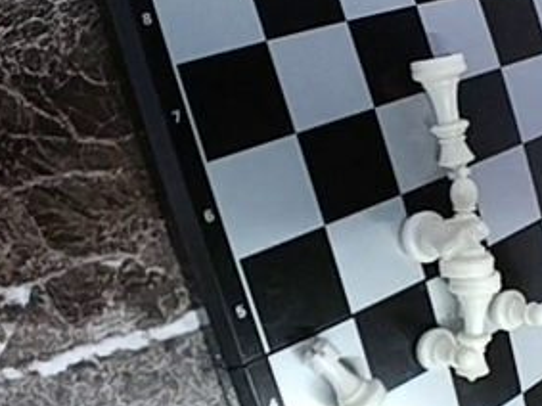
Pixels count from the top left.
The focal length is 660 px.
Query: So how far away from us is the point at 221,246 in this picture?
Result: 20.2 cm.
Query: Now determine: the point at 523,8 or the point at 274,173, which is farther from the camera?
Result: The point at 523,8.
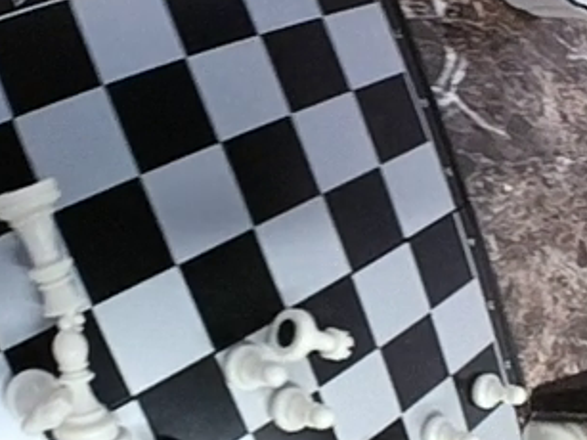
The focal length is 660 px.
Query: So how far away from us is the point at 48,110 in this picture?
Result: 19.1 cm.
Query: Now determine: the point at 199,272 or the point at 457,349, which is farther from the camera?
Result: The point at 457,349.
